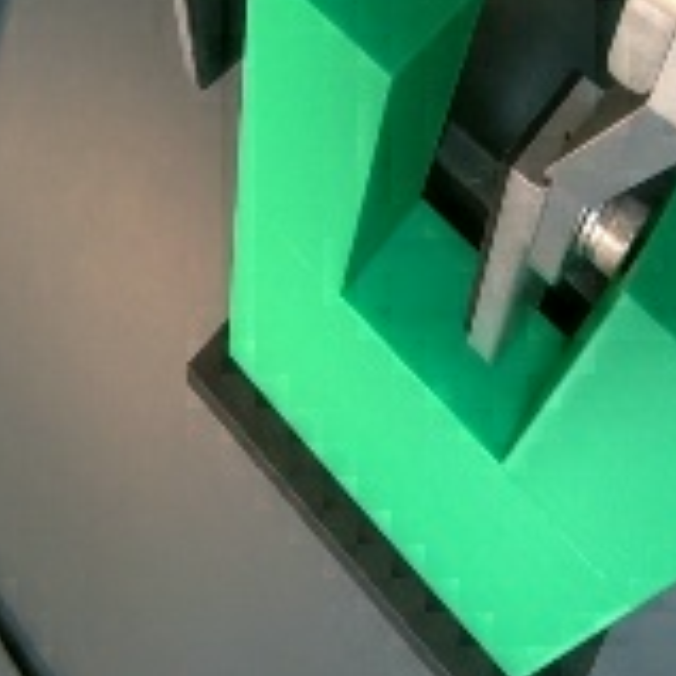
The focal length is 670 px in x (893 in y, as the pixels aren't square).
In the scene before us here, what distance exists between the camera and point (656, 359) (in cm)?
9.3

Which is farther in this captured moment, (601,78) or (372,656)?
(372,656)

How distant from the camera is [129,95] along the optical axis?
0.753 feet

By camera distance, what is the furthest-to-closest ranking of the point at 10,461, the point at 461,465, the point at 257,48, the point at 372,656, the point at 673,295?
the point at 10,461 → the point at 372,656 → the point at 461,465 → the point at 257,48 → the point at 673,295

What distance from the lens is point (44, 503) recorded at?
26.5cm

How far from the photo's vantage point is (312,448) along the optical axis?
0.183 meters

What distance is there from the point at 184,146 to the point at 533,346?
134mm

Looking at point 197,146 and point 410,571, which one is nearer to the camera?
point 410,571

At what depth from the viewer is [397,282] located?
143mm

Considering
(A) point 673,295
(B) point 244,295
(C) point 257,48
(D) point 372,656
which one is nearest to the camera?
(A) point 673,295

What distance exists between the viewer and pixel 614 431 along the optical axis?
105mm

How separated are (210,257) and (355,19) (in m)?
0.130

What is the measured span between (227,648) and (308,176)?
0.158m

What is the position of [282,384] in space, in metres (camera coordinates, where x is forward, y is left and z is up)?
(0.176, 0.015, -0.009)

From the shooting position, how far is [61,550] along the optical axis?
0.868ft

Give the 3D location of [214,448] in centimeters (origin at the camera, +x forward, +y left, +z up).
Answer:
(23.2, 4.3, -2.9)

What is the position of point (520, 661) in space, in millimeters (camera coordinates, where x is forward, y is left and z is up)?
(161, -43, -58)

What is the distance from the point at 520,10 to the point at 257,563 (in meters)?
0.156

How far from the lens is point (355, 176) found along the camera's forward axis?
117 mm

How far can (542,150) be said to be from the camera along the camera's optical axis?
0.381 ft

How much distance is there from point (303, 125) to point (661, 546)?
0.081 meters

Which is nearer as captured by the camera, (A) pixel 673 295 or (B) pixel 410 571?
(A) pixel 673 295

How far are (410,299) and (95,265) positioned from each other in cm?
14.7
